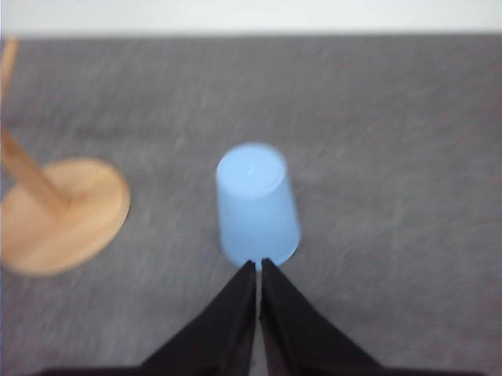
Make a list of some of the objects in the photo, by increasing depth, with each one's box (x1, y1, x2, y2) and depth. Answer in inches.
1. blue plastic cup: [216, 143, 300, 269], 11.5 in
2. wooden mug holder: [1, 40, 130, 276], 15.4 in

